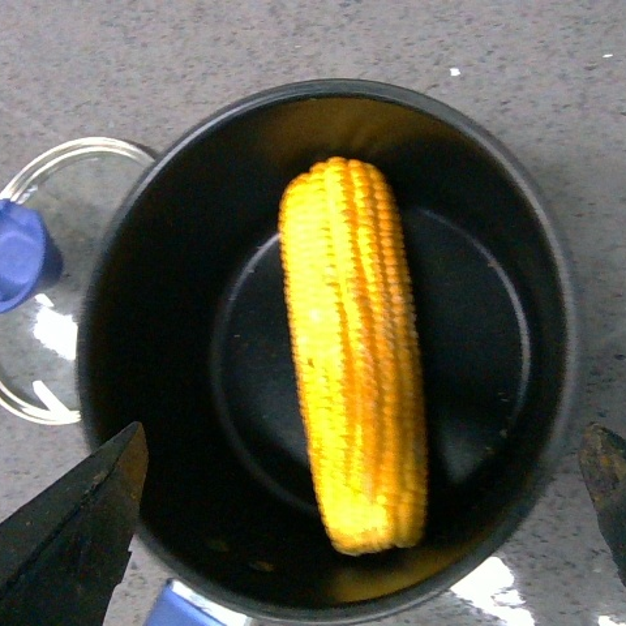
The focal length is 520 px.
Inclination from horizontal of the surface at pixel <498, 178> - 86 deg
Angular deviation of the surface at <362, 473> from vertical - 81 deg
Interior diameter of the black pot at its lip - 17 centimetres
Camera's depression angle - 67 deg
